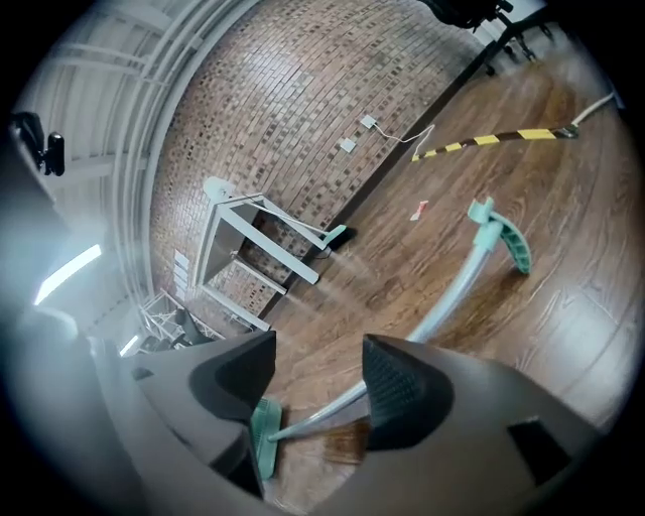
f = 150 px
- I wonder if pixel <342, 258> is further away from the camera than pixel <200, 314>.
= Nope.
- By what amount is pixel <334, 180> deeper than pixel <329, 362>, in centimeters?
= 80.7
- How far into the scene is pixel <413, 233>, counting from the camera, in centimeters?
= 36.1
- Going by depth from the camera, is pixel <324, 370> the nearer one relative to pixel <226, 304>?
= Yep.
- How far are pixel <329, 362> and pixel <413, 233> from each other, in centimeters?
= 39.2
